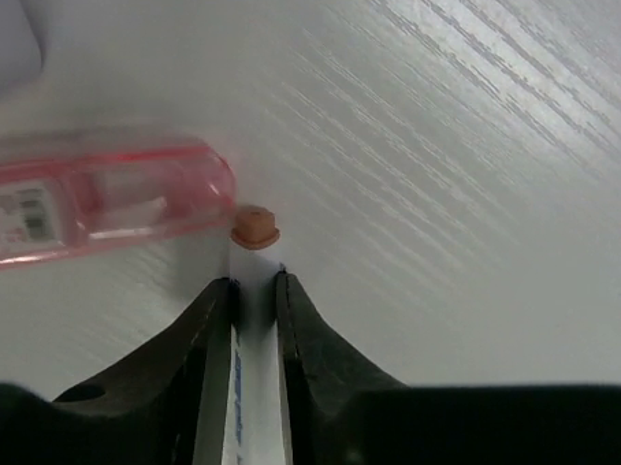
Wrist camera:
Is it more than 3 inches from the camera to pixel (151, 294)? yep
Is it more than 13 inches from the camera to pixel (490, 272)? nope
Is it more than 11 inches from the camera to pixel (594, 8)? nope
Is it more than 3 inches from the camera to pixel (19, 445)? nope
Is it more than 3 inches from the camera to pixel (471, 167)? yep
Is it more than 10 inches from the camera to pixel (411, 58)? nope
